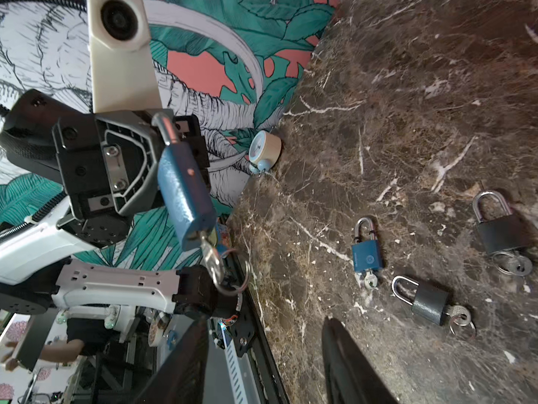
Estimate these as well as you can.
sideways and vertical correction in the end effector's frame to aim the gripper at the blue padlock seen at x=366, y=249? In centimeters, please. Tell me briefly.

It's 14.1 centimeters to the right and 13.0 centimeters down.

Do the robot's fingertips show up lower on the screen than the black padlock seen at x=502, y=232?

Yes.

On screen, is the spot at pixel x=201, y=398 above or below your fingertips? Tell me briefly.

The spot at pixel x=201, y=398 appears below the fingertips in the image.

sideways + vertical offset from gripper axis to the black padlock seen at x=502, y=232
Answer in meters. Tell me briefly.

Go 0.220 meters to the right and 0.047 meters down.

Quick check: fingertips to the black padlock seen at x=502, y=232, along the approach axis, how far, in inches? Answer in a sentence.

To be level with the black padlock seen at x=502, y=232, the gripper must still advance 4.8 inches.

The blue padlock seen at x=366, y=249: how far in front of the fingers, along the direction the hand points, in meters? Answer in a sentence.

For the fingertips to be even with the blue padlock seen at x=366, y=249, the arm must advance 0.200 meters.

